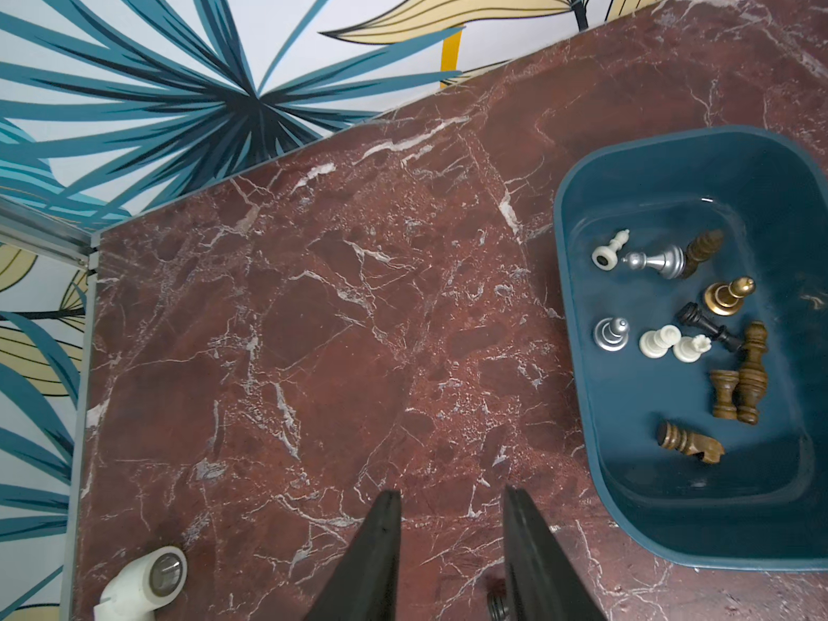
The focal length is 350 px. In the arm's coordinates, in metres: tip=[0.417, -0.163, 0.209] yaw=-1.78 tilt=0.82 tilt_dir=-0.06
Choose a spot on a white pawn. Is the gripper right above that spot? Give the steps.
White pawn: at (659, 339)
Where the gripper would land: (490, 459)
Error right in the picture: about 0.128 m
Error up in the picture: about 0.077 m
Picture right, in the arm's axes = (cos(yaw), sin(yaw)) = (cos(-1.78), sin(-1.78)) = (-0.208, -0.978)
Picture up, in the arm's axes = (-sin(yaw), cos(yaw)) = (0.978, -0.208)
Move = error right * picture right + error up * picture up = 0.128 * (-0.208, -0.978) + 0.077 * (0.978, -0.208) = (0.049, -0.141) m
New position = tip + move = (0.417, -0.163) + (0.049, -0.141) = (0.466, -0.304) m
Length of the move = sqrt(0.049^2 + (-0.141)^2) = 0.149 m
Lined up (within 0.02 m)? 0.149 >= 0.02, so no
